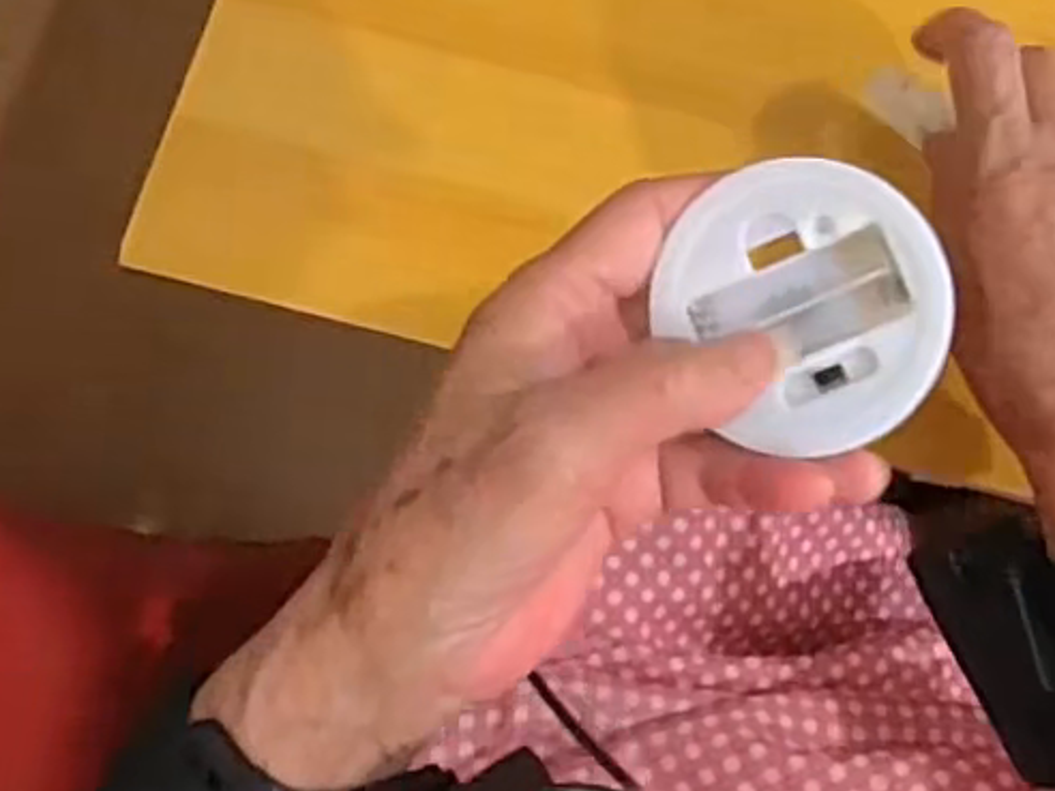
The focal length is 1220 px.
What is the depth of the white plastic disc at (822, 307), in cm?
28.4
